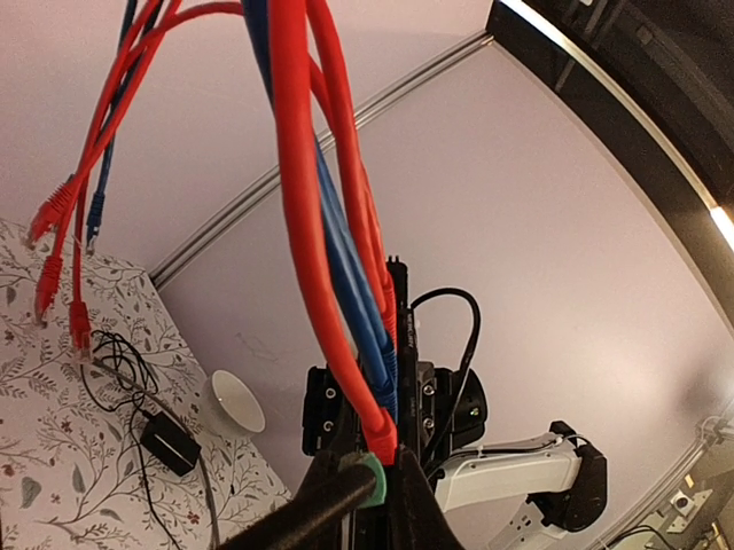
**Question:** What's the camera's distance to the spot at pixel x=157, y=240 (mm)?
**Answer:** Its depth is about 687 mm.

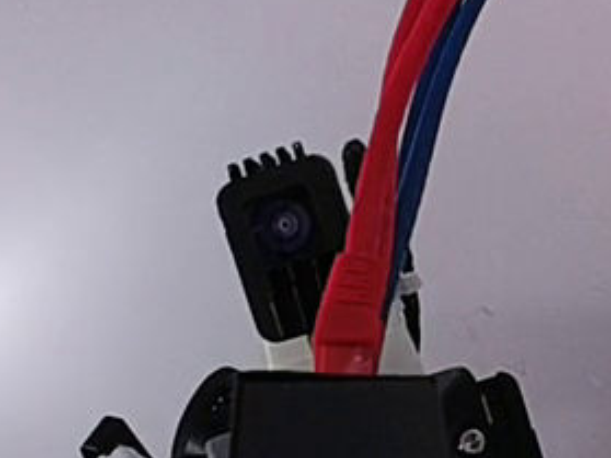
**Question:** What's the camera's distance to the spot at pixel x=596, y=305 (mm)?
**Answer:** Its depth is about 730 mm.

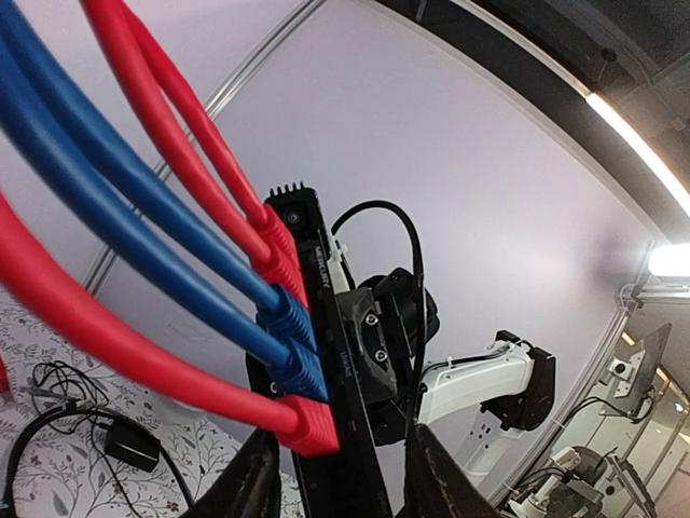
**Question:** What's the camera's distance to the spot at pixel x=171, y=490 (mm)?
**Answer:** Its depth is about 386 mm.

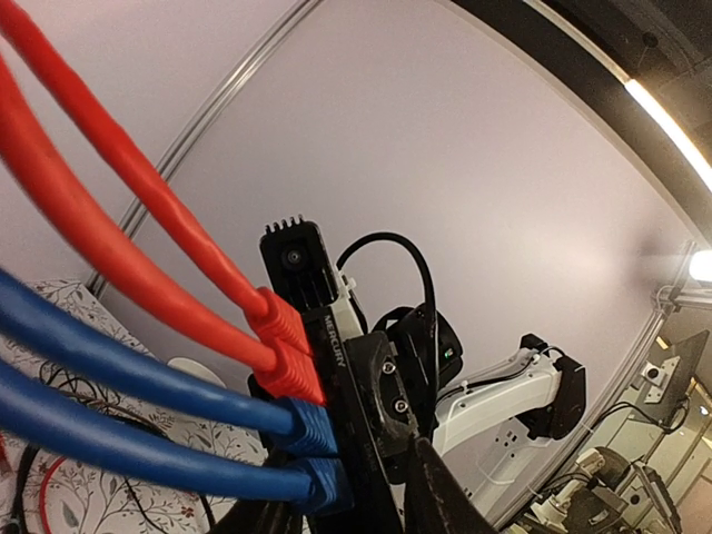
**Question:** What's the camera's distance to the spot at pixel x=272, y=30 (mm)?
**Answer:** Its depth is about 676 mm.

